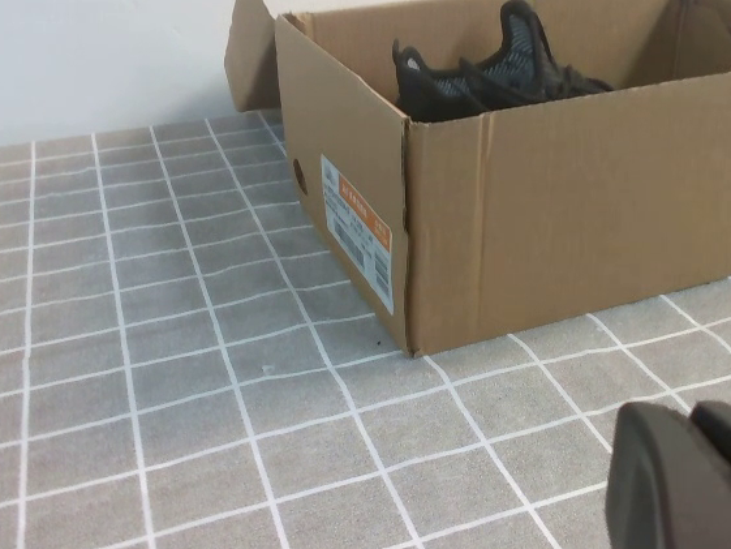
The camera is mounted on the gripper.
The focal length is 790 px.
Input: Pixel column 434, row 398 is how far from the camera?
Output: 37.3 centimeters
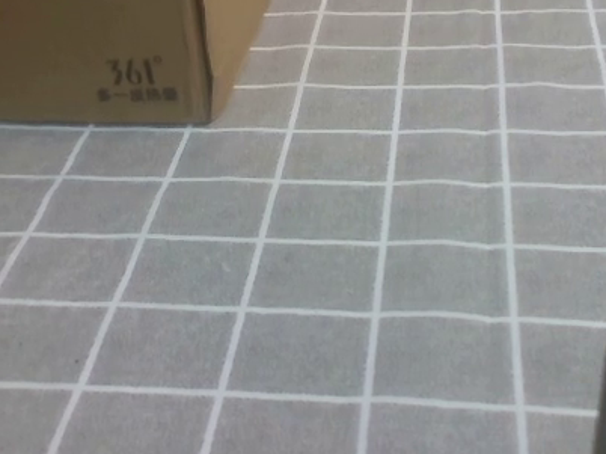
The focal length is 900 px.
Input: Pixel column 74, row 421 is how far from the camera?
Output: 29.3 centimeters
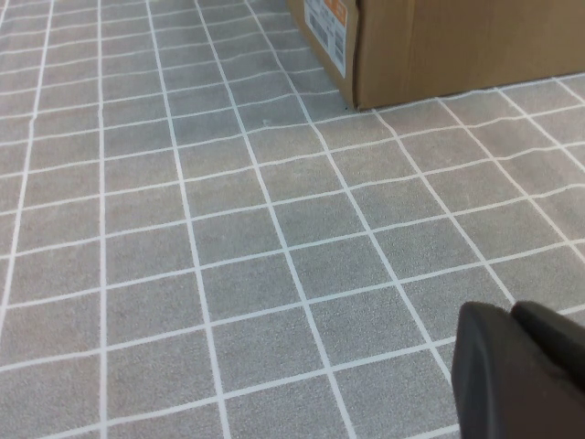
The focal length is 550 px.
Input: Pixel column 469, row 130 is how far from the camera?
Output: 37.7 centimeters
